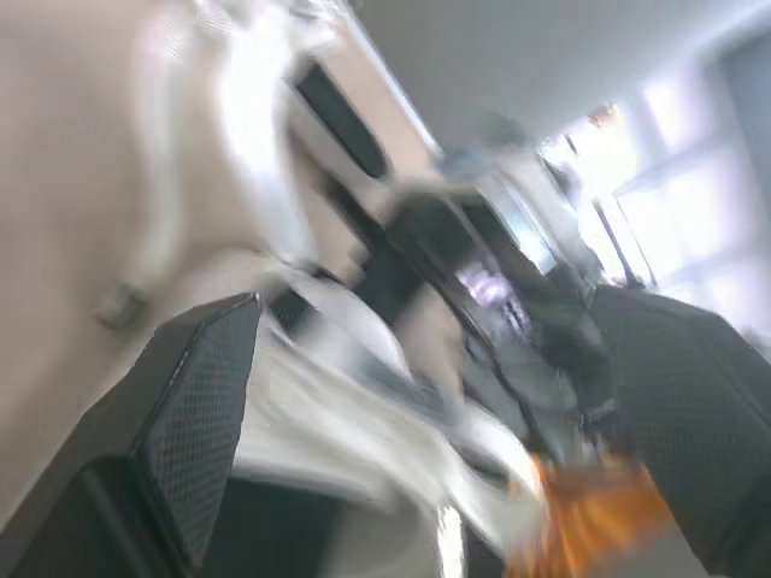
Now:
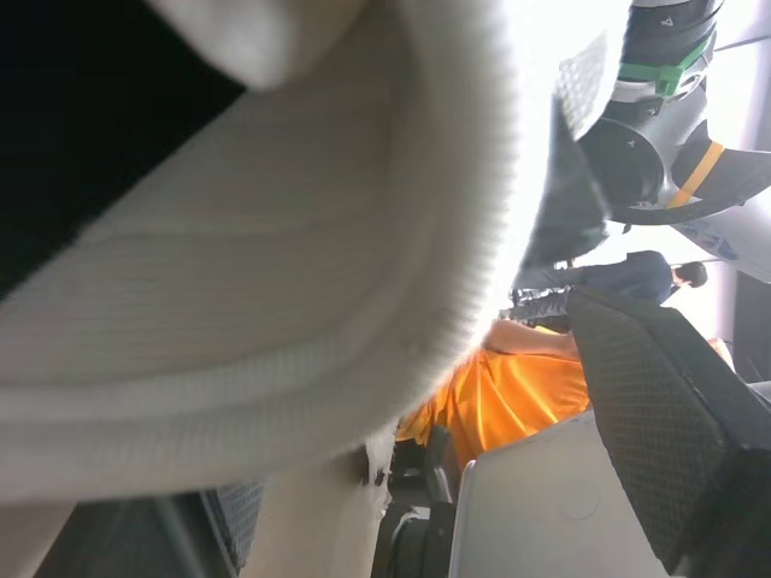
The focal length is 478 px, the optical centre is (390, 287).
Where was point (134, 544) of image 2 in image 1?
out of view
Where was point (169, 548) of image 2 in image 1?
out of view
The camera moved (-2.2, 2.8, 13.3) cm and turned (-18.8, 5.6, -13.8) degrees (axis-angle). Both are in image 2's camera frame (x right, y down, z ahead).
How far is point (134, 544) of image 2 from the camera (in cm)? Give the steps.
Match in image 1: out of view, so can't triangulate
Depth by eye ~ 6.0 cm
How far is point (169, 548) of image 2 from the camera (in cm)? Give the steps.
Match in image 1: out of view, so can't triangulate
Depth by eye ~ 6.4 cm
